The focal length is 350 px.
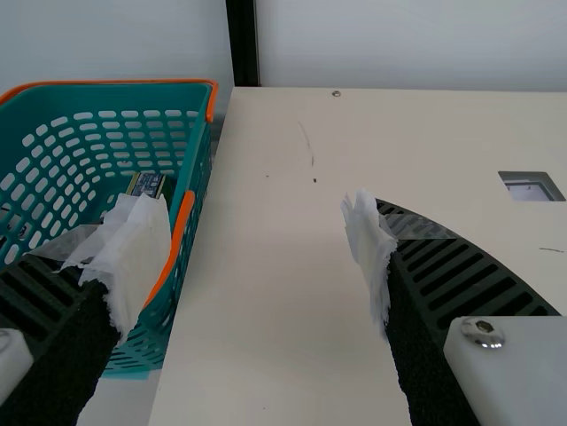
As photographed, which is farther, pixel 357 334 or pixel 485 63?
pixel 485 63

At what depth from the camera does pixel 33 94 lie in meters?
0.465

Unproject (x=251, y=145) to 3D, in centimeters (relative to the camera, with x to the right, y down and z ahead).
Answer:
(-4.4, -8.3, 47.1)

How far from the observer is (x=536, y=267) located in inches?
13.71

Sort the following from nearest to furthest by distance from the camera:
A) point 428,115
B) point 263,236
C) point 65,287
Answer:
point 65,287, point 263,236, point 428,115

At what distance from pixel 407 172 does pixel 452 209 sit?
0.234ft

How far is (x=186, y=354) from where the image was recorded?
28.9cm

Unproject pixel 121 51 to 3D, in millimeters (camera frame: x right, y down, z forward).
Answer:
(-283, -271, 598)

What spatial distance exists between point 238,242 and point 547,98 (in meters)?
0.550

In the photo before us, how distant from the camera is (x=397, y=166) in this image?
444mm

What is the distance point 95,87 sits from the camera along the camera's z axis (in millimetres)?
502

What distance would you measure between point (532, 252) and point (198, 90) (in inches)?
18.07

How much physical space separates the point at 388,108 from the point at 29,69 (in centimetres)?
64.3

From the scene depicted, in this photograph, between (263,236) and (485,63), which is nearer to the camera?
(263,236)

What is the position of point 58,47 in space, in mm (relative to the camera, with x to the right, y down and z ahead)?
(-393, -279, 598)

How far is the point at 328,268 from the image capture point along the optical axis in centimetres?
34.5

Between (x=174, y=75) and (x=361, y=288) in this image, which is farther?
(x=174, y=75)

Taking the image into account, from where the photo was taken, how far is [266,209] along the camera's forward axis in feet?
1.297

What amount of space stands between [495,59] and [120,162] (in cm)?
66.3

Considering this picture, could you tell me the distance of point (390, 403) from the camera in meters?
0.267

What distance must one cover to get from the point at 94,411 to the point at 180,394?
5.17 inches

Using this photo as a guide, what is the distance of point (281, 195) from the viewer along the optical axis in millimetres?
410

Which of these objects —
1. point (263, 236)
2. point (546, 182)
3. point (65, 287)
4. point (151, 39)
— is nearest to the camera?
point (65, 287)
